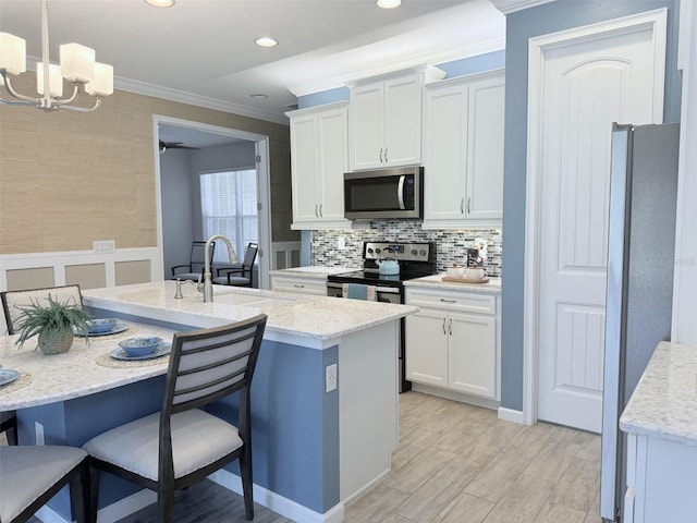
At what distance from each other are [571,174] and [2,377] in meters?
3.04

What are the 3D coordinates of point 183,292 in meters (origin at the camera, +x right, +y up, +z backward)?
(-1.05, -0.20, -3.08)

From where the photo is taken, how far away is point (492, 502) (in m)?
2.29

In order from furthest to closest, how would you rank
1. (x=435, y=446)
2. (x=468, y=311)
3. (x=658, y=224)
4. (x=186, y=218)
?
1. (x=186, y=218)
2. (x=468, y=311)
3. (x=435, y=446)
4. (x=658, y=224)

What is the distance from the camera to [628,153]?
1804mm

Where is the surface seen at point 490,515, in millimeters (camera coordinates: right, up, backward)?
(645, -1154, -2184)

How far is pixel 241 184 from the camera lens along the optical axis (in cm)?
819

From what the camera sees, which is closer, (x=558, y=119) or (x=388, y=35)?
(x=558, y=119)

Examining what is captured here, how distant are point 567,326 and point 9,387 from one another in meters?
2.90

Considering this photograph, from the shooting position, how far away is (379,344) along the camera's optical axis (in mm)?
2355

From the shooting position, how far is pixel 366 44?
3773 mm

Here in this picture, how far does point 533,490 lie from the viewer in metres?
2.39

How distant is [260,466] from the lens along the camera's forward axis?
7.47 feet

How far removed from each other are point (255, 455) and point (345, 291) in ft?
6.15

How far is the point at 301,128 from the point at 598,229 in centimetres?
301

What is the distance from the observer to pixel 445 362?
3.55 m

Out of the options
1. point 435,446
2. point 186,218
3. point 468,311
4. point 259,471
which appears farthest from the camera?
point 186,218

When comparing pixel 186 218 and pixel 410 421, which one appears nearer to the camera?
pixel 410 421

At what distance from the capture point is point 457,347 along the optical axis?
11.5 ft

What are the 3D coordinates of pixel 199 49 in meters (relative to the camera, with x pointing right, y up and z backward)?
(-1.15, 1.63, -3.71)

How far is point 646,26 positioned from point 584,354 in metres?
1.90

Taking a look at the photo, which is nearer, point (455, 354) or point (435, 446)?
point (435, 446)

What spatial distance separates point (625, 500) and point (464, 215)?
2760 millimetres
